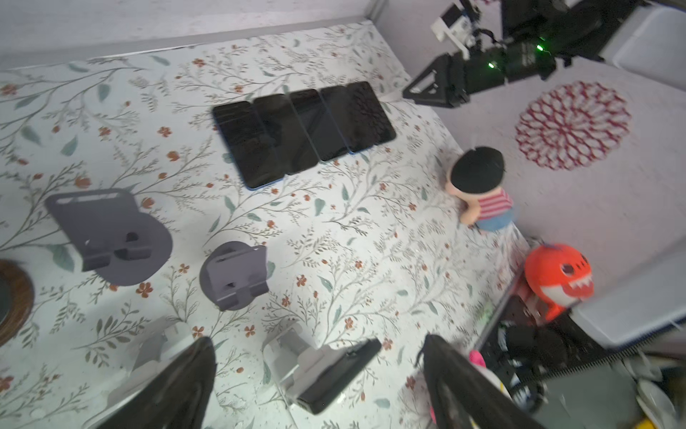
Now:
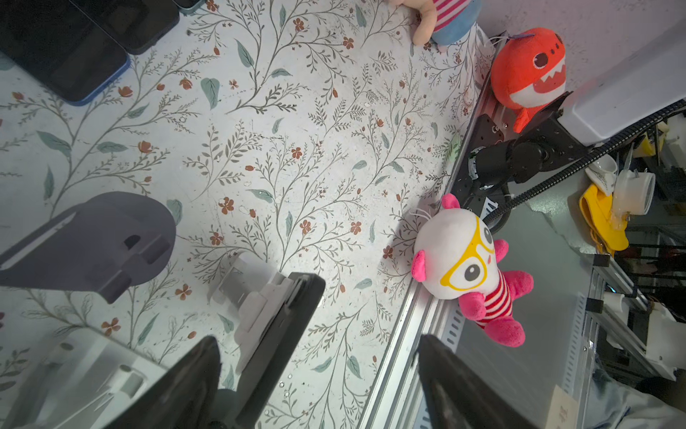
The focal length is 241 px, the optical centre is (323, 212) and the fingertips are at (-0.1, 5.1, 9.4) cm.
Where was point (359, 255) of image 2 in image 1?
[384, 371]
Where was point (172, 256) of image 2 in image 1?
[254, 301]
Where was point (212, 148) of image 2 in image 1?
[306, 239]
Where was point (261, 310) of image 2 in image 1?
[318, 359]
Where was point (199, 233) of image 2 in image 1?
[277, 292]
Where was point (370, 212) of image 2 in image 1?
[402, 336]
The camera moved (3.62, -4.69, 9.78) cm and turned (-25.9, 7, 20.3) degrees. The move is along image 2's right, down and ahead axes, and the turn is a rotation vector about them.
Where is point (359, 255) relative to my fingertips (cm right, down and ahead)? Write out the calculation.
Same point in image 1: (384, 371)
Lens distortion: small, but non-square pixels can throw off triangulation
Depth ≈ 33.3 cm
Right of the camera ≈ 5.0 cm
Down from the camera ≈ 5.6 cm
From the fingertips = (right, down, depth) − fingertips = (5.0, 5.6, 33.3) − (-0.1, 5.1, 9.4) = (5.1, 0.5, 23.9) cm
Between the fingers? no
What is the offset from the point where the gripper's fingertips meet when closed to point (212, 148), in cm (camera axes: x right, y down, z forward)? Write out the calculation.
Same point in image 1: (306, 239)
Lens distortion: small
Corrected for the turn = (306, 239) rotated by (25.9, -7, -20.3) degrees = (266, 139)
Parallax in x = 266 − 212 = 54 px
Pixels from centre = 266 − 323 = -57 px
Depth = (focal length × move right − pixels from centre × move ahead) ÷ parallax = (241 × 3.62 − (-57) × 9.78) ÷ 54 = (872.42 − (-557.46)) ÷ 54 = 1429.88 ÷ 54 = 26.5 cm
Right of the camera ≈ -12.2 cm
Down from the camera ≈ -6.6 cm
From the fingertips = (right, down, depth) − fingertips = (-12.2, -6.6, 26.5) − (-0.1, 5.1, 9.4) = (-12.1, -11.7, 17.1) cm
Between the fingers? no
